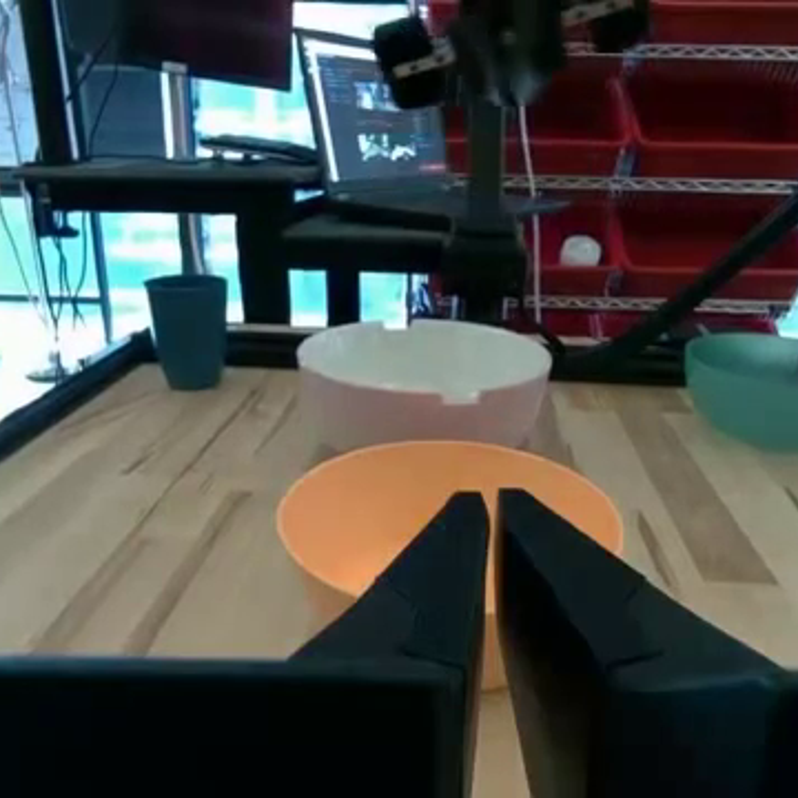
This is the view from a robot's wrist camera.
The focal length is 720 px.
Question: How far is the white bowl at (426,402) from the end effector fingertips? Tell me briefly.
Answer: Something like 25.6 centimetres.

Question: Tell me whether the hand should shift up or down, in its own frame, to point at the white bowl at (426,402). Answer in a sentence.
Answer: In the gripper frame, pointing straight at the white bowl at (426,402) requires the gripper to move down.

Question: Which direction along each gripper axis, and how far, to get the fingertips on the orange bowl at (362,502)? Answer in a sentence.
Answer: Move the gripper 4.0 centimetres to the left, 12.4 centimetres down and 24.8 centimetres forward.

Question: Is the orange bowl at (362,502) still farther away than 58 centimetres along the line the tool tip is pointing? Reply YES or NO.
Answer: NO

